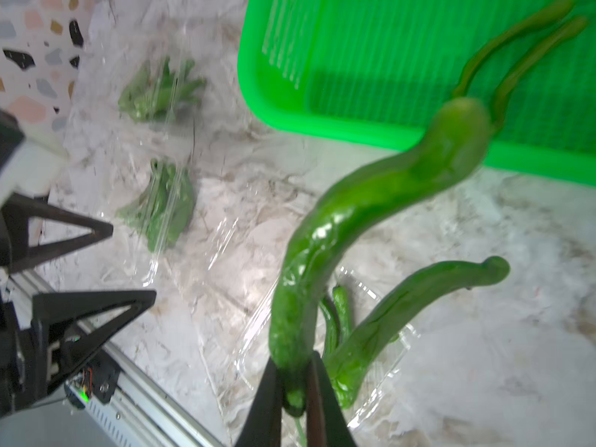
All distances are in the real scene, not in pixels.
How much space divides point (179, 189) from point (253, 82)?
19.1cm

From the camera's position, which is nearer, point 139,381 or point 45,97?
point 139,381

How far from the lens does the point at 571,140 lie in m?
0.222

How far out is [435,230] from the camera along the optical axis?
262mm

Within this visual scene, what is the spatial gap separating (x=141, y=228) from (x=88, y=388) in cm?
30.7

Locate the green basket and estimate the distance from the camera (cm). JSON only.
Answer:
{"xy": [328, 77], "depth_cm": 30.3}

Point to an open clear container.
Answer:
(402, 340)

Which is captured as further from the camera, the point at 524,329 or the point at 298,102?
the point at 298,102

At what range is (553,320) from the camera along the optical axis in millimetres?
227

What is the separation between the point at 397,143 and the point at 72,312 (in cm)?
23.4

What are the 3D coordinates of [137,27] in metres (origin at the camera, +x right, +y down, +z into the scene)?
(-0.283, -0.321, 0.434)

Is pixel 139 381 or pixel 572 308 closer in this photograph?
pixel 572 308

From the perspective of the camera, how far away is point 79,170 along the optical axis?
0.488m

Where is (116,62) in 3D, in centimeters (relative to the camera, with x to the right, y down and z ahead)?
(-33.6, -27.7, 45.4)

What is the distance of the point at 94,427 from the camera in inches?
17.61

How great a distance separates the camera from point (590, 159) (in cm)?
14.8

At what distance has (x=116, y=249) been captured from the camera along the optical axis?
44.3 cm

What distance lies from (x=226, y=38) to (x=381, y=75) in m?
0.237

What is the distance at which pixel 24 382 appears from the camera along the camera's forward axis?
0.143 meters

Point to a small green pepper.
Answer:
[349,209]
